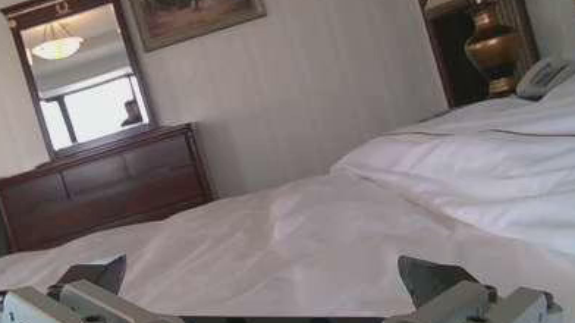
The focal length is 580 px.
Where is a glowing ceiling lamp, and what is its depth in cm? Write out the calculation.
Location: (59, 43)
Edges: (48, 60), (66, 29)
Size in the image = sqrt((66 - 48)^2 + (60 - 29)^2) = 36 px
Real size ≈ 20.9 cm
Distance = focal length * real size / size in the image = 580 * 20.9 / 36 = 336.7 cm
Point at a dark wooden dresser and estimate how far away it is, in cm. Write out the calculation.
Location: (147, 175)
Edges: (4, 221), (201, 160)
Size in the image = sqrt((201 - 4)^2 + (221 - 160)^2) = 206 px
Real size ≈ 109.7 cm
Distance = focal length * real size / size in the image = 580 * 109.7 / 206 = 308.9 cm
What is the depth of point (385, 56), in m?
3.471
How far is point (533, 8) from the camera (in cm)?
227.7
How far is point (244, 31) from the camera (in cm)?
345.9
